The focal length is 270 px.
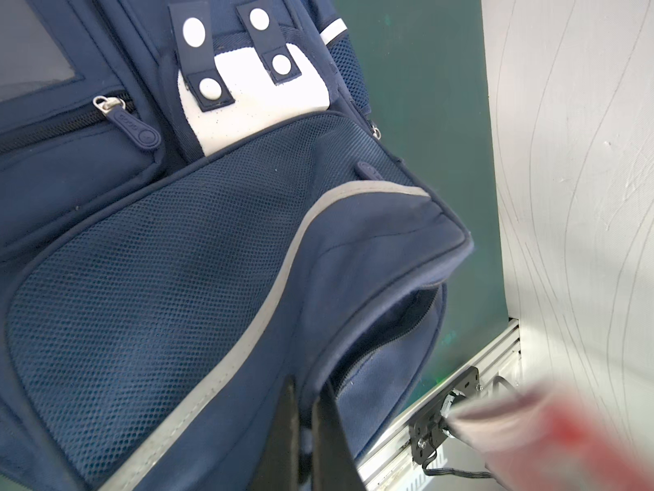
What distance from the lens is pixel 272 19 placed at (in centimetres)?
18.9

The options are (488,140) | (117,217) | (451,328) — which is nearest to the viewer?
(117,217)

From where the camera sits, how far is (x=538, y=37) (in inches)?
21.52

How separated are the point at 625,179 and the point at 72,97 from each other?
745 mm

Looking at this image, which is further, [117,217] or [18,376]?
[117,217]

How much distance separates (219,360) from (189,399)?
2.0 centimetres

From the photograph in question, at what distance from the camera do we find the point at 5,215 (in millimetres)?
119

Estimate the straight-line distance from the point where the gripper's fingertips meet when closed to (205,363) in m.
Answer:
0.06

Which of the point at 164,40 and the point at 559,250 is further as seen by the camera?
the point at 559,250

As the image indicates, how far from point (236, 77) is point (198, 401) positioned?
178mm

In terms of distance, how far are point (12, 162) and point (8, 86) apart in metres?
0.04

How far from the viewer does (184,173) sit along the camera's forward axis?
14.7 centimetres

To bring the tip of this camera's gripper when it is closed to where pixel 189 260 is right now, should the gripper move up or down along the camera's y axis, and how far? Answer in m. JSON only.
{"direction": "up", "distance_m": 0.042}

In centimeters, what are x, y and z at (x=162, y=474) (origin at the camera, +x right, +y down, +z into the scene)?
(-6.9, 8.9, 11.0)

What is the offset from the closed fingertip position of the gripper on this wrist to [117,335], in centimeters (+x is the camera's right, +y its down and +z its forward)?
(-8.7, -1.0, 2.5)

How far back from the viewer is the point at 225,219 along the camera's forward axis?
0.15 meters

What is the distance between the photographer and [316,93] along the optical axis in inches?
7.94

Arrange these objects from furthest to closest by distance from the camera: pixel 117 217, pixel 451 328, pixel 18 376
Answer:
pixel 451 328, pixel 117 217, pixel 18 376

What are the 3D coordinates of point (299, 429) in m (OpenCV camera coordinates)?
(-0.008, 0.046, 0.074)

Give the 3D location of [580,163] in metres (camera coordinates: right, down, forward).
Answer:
(0.461, -0.140, 0.548)

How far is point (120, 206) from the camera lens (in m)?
0.13

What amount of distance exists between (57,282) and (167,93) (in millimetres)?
113

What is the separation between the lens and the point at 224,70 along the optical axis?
17.1 cm

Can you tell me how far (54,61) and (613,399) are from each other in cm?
92.6

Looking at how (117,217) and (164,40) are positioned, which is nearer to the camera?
(117,217)

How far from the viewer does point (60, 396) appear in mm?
104

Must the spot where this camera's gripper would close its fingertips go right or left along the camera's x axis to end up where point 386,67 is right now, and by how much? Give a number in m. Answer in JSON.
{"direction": "right", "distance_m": 0.092}
